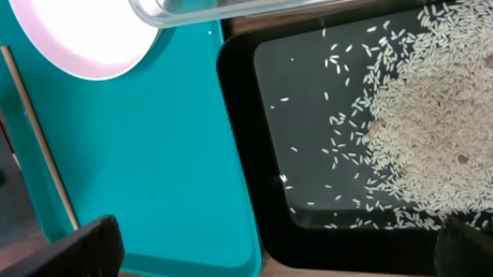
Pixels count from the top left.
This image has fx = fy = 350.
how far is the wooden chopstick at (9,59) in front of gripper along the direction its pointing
29.8 centimetres

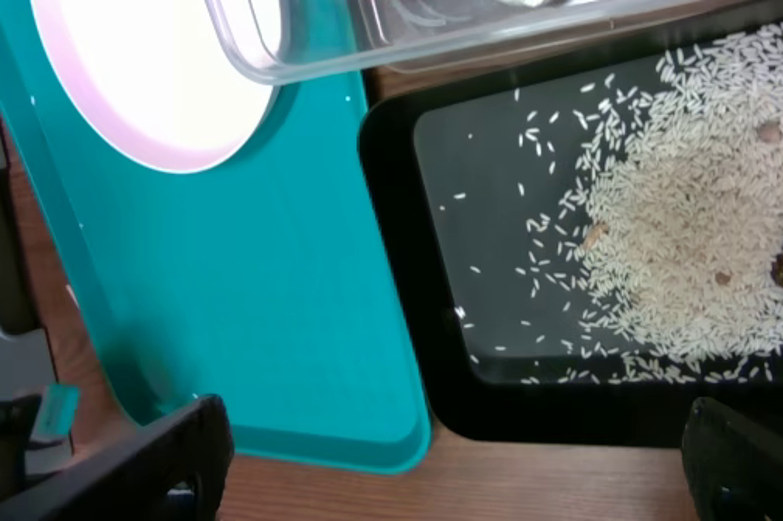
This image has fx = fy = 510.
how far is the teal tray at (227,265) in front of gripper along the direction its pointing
24.1 centimetres

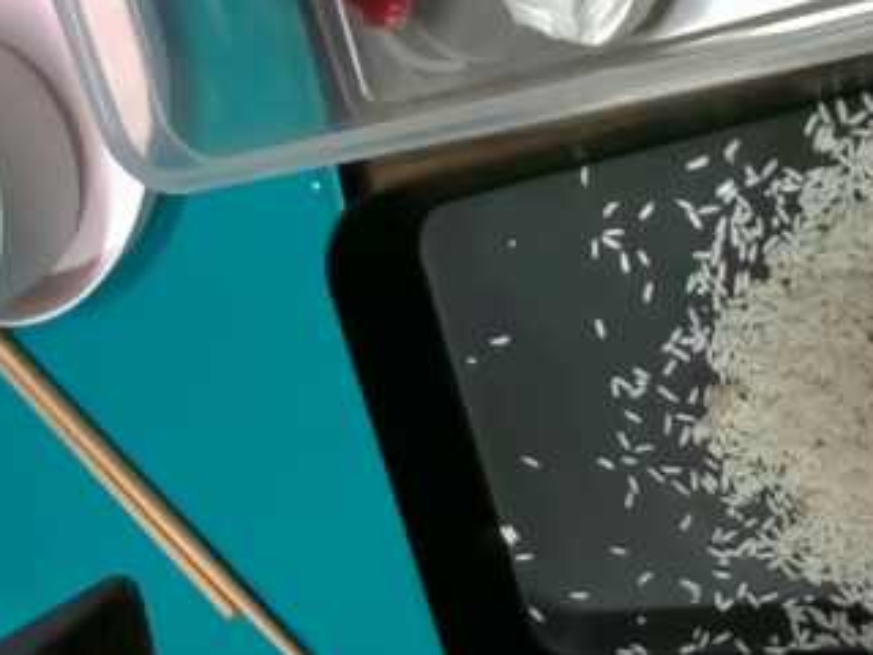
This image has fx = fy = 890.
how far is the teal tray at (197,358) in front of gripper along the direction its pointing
22.9 centimetres

